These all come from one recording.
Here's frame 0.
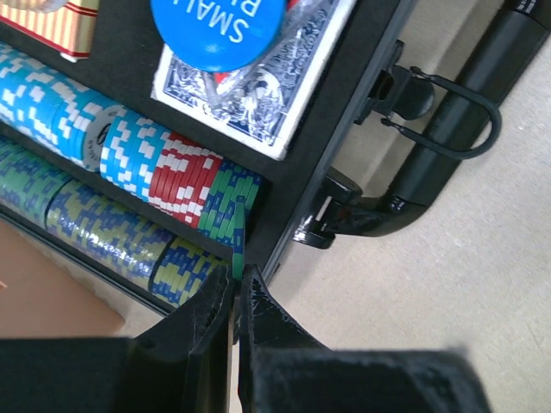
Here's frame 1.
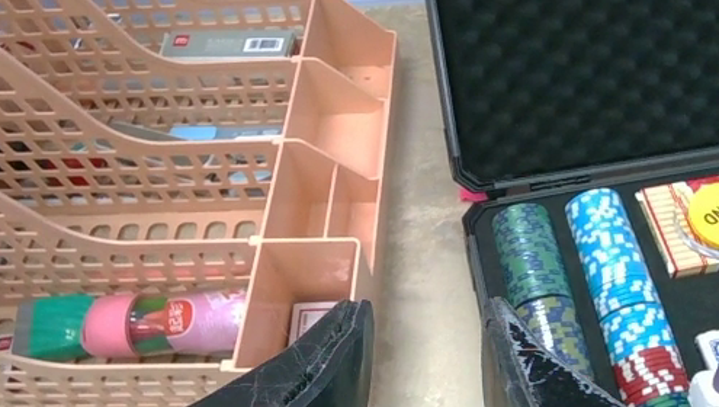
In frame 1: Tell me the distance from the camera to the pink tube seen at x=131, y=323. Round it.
about 17 inches
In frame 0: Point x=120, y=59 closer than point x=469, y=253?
yes
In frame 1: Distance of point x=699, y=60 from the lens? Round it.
about 17 inches
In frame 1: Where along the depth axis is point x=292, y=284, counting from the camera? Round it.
about 17 inches
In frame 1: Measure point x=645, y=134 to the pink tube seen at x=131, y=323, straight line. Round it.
about 15 inches
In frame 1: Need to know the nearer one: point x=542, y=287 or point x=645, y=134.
point x=542, y=287
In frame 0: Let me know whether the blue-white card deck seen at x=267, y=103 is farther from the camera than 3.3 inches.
yes
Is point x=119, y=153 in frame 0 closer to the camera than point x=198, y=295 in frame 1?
yes
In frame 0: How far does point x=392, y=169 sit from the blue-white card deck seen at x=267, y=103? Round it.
about 3 inches
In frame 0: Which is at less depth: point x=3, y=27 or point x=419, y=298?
point x=3, y=27
